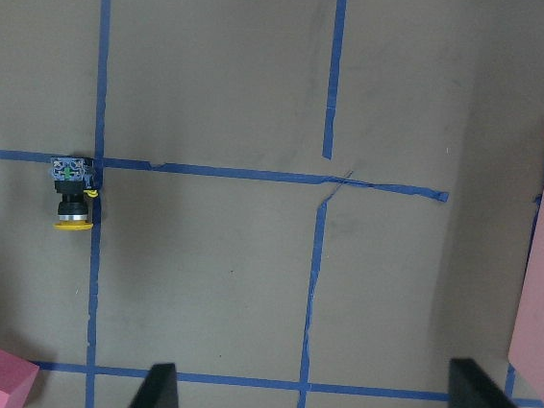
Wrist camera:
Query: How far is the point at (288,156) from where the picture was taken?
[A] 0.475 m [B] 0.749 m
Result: [A]
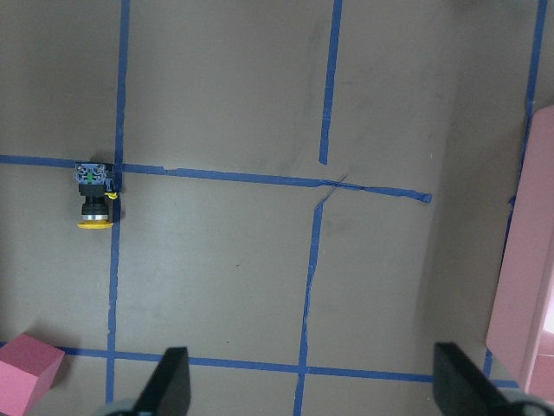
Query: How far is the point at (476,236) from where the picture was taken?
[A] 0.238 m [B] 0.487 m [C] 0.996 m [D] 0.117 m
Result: [B]
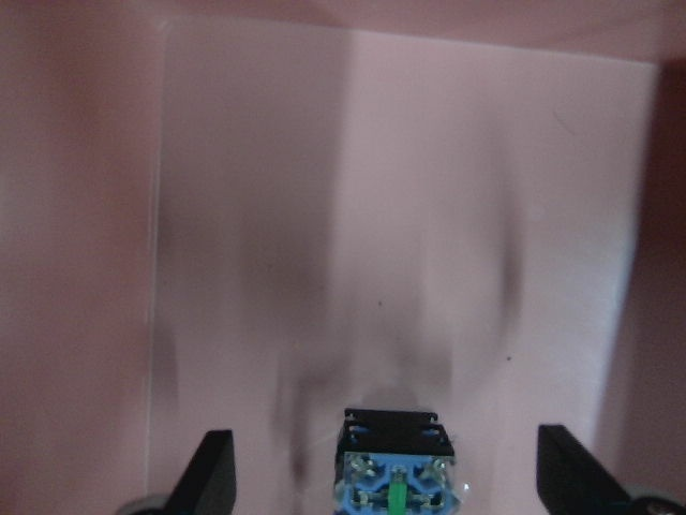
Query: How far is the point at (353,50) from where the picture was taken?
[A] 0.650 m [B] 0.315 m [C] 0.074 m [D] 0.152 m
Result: [D]
